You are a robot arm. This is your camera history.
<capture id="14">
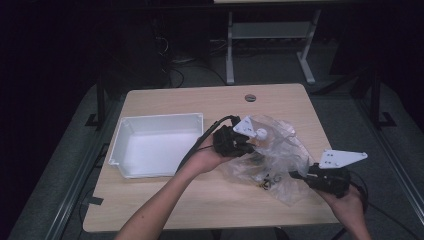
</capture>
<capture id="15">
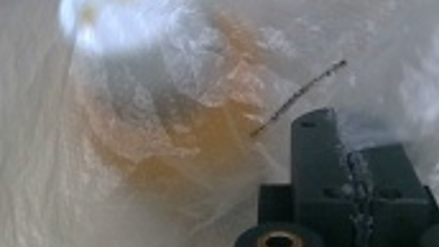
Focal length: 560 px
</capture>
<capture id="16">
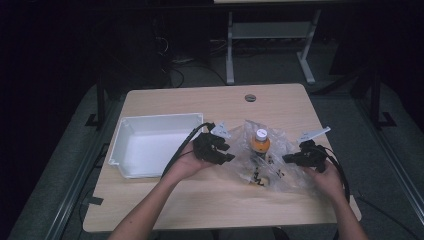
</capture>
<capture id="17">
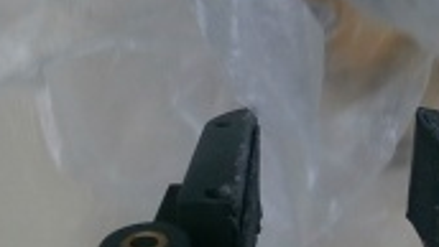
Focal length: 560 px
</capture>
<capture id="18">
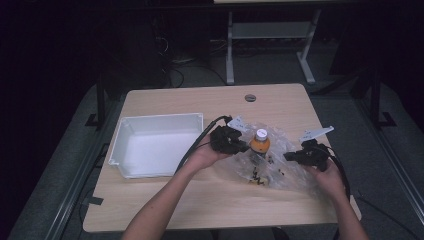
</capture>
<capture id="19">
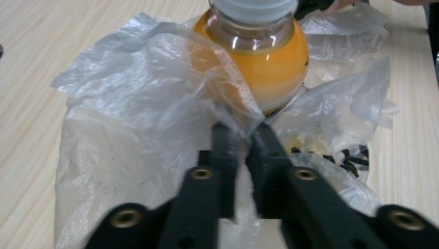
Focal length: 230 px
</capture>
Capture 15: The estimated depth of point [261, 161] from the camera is 0.132 metres.
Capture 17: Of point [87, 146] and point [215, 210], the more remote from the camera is point [87, 146].
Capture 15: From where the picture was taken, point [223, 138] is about 0.131 metres away.
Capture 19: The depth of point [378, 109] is 0.228 metres.
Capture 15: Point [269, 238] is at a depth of 0.075 metres.
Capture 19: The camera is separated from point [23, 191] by 0.197 metres.
